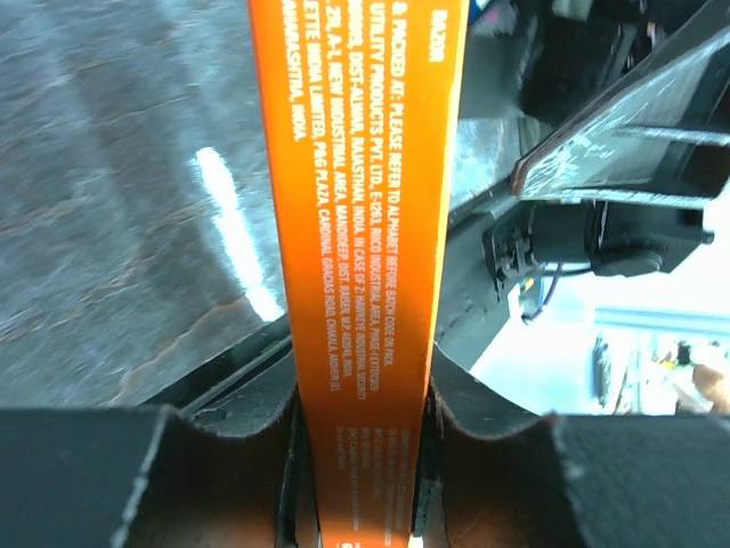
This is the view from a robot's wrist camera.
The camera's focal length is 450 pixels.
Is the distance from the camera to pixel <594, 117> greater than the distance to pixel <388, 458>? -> yep
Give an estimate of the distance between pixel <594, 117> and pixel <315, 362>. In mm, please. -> I get 117 mm.
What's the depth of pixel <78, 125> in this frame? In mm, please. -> About 143 mm.
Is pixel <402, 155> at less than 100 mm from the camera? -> yep
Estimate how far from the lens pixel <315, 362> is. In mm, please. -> 79 mm, roughly.
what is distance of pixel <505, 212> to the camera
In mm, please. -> Around 418 mm.
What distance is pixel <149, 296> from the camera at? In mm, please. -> I'd say 164 mm.
